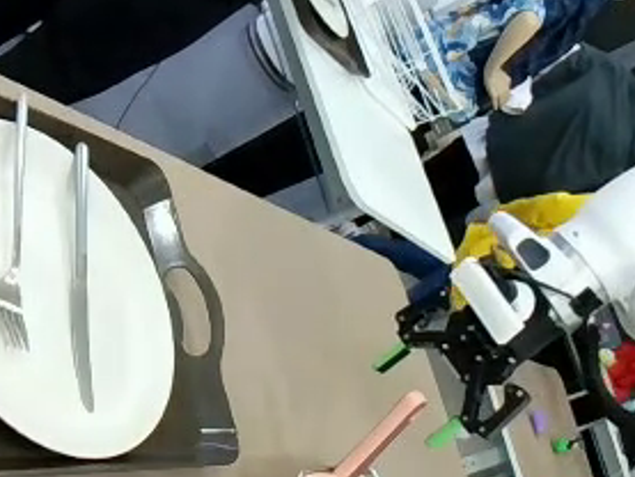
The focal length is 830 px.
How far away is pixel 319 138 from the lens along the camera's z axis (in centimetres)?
146.8

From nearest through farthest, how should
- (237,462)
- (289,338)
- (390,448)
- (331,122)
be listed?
(237,462) → (289,338) → (390,448) → (331,122)

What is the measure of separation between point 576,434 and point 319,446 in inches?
82.11

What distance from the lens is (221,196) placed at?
0.900 metres

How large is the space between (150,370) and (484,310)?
0.279 m

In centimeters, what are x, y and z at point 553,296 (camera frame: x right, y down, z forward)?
(20.7, 5.0, 71.1)

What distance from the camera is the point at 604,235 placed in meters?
0.724

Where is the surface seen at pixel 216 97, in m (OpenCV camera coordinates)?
(-0.375, -0.531, 3.083)

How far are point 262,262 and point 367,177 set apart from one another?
0.630 metres

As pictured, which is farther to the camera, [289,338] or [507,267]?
[289,338]

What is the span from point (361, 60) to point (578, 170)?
123.4 centimetres

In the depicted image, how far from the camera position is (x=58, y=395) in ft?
1.729

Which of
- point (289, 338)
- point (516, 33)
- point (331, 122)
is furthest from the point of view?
point (516, 33)

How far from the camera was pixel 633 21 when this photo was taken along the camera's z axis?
12.851ft

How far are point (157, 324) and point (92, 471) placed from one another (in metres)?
0.152

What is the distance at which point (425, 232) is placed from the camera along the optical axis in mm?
1693

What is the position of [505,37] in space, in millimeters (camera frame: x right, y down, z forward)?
(581, -620, 2482)

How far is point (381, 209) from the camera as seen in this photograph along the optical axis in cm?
151.3

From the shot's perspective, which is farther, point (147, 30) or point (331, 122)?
point (331, 122)

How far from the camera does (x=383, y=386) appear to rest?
3.595ft

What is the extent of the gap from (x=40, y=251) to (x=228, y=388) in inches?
9.96

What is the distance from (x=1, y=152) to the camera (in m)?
0.563

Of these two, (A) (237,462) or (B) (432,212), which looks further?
(B) (432,212)
